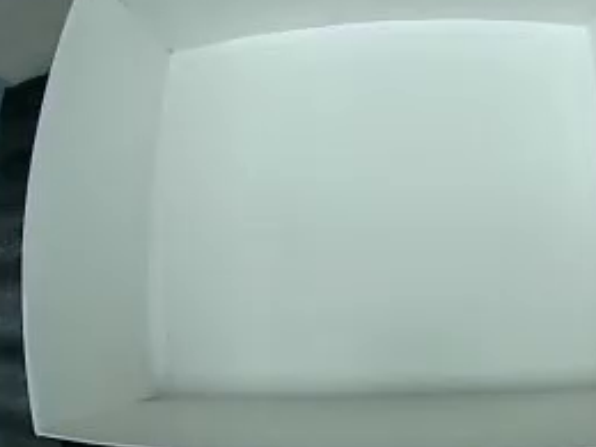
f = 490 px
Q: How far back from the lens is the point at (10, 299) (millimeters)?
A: ~438 mm
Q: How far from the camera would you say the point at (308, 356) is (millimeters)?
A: ~343 mm
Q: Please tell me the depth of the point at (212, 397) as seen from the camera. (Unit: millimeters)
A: ~342 mm
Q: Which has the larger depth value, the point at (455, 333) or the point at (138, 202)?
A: the point at (138, 202)
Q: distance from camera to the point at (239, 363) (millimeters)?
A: ~356 mm
